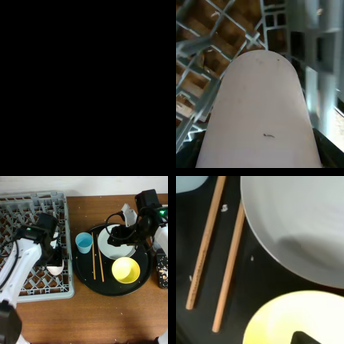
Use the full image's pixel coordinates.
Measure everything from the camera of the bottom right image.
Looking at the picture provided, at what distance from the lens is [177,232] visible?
0.294 m

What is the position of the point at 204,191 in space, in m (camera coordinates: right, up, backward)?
(-0.059, 0.074, -0.280)

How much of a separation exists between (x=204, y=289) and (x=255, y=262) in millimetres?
66

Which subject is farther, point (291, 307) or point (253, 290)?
point (253, 290)

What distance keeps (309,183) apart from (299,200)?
1.7 cm

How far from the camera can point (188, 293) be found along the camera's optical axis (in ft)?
0.995

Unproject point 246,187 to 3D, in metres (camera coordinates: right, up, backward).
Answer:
(-0.013, 0.069, -0.255)

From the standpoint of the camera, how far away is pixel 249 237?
27.9 cm

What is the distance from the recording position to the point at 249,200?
257mm

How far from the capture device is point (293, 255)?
0.266m

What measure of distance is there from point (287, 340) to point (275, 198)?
0.139m

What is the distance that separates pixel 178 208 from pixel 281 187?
114mm

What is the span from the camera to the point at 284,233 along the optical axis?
0.269 meters

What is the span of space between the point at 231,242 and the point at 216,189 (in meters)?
0.057

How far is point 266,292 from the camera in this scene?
0.285 m

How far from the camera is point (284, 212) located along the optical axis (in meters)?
0.267

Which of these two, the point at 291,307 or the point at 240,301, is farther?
the point at 240,301

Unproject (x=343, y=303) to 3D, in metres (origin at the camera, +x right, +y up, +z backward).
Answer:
(0.064, -0.035, -0.239)

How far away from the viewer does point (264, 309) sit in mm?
242

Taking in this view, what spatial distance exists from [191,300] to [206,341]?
5.2 centimetres

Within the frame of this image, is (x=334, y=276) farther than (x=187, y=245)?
No
